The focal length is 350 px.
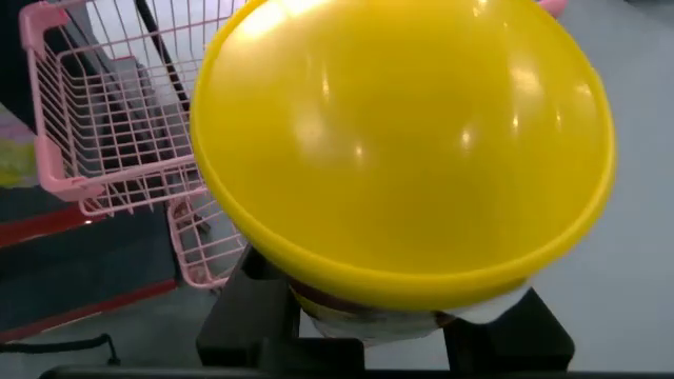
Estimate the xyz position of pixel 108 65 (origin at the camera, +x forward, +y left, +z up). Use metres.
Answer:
(0.611, 0.395, 0.226)

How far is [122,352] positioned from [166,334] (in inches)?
4.47

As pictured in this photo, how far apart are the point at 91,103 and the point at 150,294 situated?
0.577 meters

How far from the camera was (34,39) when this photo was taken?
0.450 m

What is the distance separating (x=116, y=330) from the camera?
0.949 metres

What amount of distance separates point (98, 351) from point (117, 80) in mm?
733

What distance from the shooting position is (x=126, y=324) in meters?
0.956

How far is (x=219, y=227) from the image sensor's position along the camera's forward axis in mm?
1083

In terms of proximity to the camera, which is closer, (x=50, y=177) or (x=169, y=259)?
(x=50, y=177)

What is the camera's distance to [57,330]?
0.926 meters

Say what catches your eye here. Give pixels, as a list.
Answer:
- yellow lid [405, 137]

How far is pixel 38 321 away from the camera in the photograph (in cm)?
84.6

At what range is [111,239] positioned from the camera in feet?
3.026

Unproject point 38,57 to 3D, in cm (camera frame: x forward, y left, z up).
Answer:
(45.0, 38.0, 17.7)

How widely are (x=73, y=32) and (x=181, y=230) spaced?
0.585m

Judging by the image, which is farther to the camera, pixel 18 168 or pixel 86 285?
pixel 86 285

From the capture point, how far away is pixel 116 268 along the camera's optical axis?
35.45 inches

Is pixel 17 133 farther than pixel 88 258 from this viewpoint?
No
